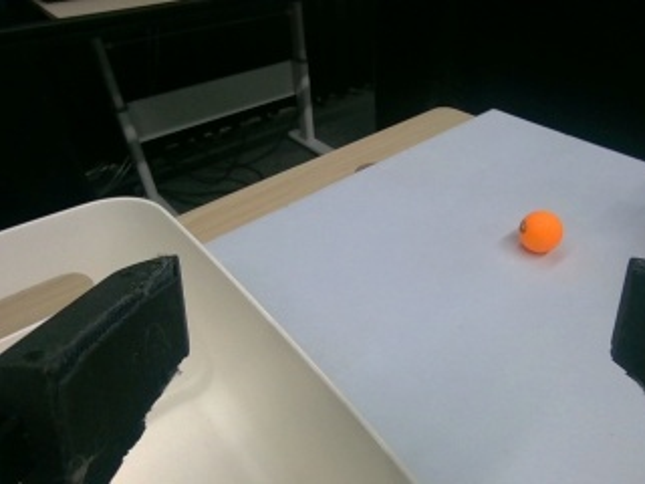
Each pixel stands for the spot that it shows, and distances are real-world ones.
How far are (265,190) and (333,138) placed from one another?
1.654 meters

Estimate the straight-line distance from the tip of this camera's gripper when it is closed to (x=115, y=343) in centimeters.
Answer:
6.7

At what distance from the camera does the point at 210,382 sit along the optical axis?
1.076ft

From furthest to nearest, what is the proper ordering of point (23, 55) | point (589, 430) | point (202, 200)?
point (202, 200) → point (23, 55) → point (589, 430)

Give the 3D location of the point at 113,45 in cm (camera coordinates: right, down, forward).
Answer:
(-82.1, -78.0, 180.1)

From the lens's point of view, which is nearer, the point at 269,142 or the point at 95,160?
the point at 95,160

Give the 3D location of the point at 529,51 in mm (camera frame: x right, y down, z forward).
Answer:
(465, -430, 943)

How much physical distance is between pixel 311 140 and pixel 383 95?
1.858ft

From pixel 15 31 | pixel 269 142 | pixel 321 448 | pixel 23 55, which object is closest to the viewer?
pixel 321 448

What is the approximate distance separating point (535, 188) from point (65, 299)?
1.730 ft

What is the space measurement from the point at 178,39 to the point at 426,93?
3.808 feet

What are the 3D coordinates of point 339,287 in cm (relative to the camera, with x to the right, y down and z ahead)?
(1.7, 4.2, 41.0)

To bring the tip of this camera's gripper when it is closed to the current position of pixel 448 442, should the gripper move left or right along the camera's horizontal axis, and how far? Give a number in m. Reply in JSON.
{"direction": "right", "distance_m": 0.064}

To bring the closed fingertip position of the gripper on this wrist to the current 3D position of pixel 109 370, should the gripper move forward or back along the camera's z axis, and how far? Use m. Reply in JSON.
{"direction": "back", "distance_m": 0.045}

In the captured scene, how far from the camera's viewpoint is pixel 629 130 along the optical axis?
2.548 ft

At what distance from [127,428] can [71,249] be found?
0.735 ft

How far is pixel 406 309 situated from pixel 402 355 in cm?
5.1

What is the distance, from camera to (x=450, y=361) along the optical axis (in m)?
0.333

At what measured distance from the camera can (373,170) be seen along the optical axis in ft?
1.881

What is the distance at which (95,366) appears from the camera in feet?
0.211

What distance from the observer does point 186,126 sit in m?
1.909

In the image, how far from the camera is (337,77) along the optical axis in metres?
2.530

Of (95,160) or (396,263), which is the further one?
(95,160)

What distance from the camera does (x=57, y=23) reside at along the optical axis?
1.022 metres

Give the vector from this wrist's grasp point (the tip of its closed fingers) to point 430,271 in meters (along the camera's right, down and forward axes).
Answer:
(0.085, 0.021, 0.304)

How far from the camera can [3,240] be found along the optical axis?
244 mm

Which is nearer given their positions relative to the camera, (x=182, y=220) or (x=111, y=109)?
(x=182, y=220)
